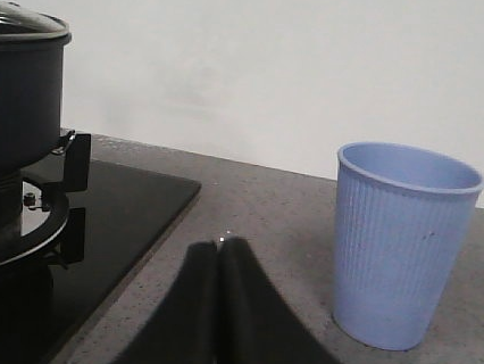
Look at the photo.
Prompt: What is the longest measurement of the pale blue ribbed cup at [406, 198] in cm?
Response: Approximately 12.1 cm

